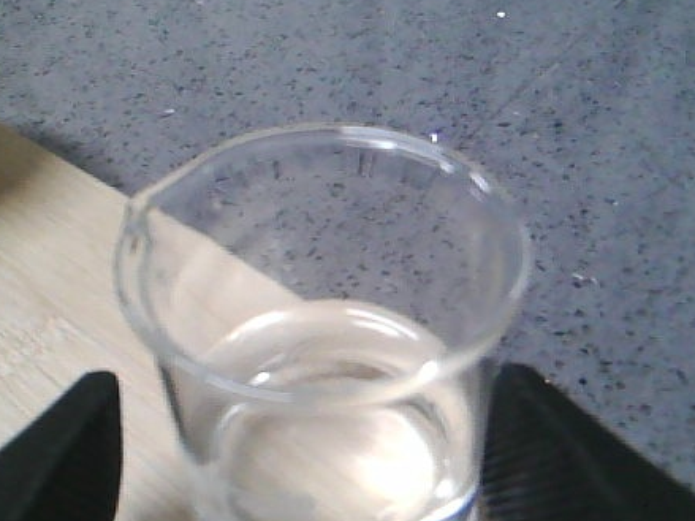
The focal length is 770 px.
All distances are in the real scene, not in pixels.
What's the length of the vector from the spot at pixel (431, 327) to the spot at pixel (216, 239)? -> 7.6 cm.
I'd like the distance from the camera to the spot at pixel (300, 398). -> 12.4 cm.
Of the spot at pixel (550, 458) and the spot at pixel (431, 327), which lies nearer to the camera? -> The spot at pixel (550, 458).
